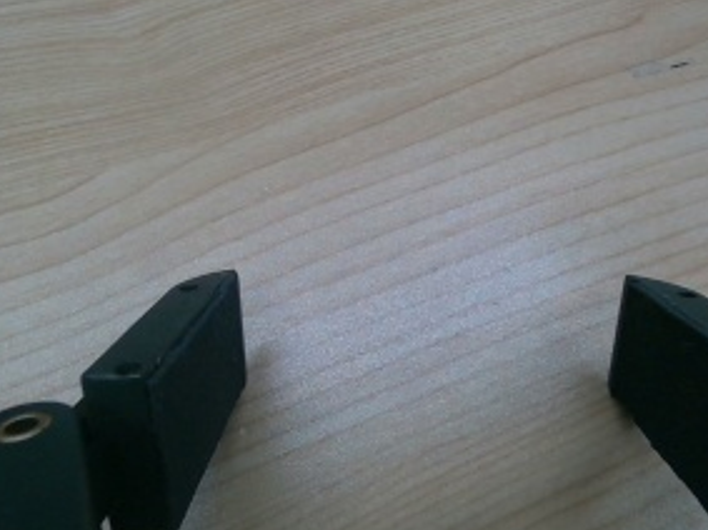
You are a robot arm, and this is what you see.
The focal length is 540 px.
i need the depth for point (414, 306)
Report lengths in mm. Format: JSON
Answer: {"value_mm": 116}
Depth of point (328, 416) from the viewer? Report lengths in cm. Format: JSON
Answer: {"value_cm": 10.5}
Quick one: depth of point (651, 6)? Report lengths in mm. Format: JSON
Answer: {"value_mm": 161}
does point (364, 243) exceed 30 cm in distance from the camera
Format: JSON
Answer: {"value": false}
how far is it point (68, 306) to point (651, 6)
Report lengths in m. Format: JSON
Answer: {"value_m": 0.179}
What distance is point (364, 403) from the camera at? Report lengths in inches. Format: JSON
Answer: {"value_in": 4.2}
